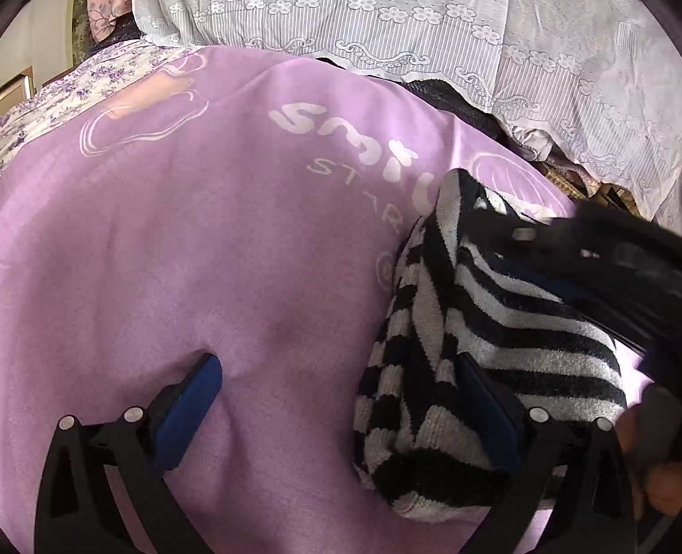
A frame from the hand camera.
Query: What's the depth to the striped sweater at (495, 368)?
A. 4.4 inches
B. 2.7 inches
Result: A.
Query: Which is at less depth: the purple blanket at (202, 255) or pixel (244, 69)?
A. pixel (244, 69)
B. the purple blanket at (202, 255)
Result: B.
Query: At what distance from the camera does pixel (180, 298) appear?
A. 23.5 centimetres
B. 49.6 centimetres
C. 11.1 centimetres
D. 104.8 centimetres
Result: C.
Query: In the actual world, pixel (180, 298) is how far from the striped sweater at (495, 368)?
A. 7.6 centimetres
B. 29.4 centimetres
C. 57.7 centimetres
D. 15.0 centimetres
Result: D.
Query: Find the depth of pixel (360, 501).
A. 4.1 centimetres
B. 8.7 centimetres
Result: B.
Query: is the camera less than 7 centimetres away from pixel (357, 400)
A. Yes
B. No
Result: B.
